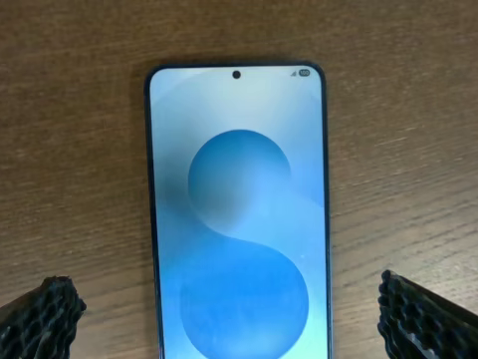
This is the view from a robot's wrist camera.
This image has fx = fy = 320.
fingertip plane to the phone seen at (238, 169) (inches)	2.0
the phone alignment move from the gripper axis (inches; positive means right and up)	(+0.1, +0.7)
